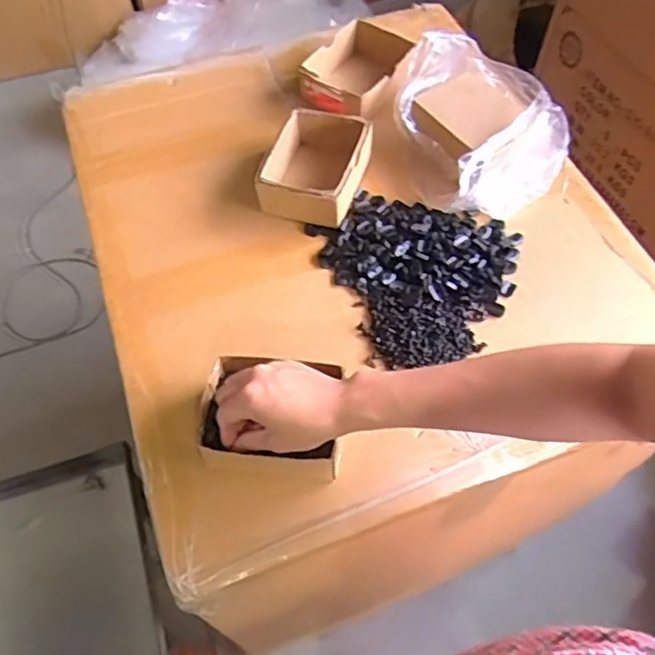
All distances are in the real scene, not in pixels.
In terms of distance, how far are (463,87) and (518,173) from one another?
13.3cm

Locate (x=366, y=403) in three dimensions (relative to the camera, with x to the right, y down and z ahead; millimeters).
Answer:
(30, 59, 478)

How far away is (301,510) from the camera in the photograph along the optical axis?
1.808 feet

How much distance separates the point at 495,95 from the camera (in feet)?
2.569

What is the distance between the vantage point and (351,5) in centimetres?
222.7

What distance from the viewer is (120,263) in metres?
0.696

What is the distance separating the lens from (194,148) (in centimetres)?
81.2

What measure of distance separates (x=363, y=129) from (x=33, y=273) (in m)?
1.330

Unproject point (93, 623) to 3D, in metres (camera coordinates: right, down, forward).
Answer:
(-0.591, 0.746, 1.547)

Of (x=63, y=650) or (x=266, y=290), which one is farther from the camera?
(x=63, y=650)

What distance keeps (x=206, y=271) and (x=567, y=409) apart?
0.424m

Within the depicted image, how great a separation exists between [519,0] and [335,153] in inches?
56.18

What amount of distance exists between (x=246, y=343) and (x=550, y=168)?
0.404 metres

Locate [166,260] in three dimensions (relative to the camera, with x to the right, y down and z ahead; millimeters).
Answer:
(-186, -78, 706)

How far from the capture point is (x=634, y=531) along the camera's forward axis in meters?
1.344

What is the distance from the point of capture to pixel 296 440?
0.499 metres

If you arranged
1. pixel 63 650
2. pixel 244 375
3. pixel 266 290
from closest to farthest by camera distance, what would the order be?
pixel 244 375 → pixel 266 290 → pixel 63 650

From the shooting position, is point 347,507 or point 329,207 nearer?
point 347,507

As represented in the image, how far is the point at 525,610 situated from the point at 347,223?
101.3 centimetres

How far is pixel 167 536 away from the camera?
0.543 meters

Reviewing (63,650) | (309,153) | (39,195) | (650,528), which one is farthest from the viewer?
(39,195)

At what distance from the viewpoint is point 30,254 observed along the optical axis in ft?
5.789

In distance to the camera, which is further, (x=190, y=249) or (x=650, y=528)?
(x=650, y=528)
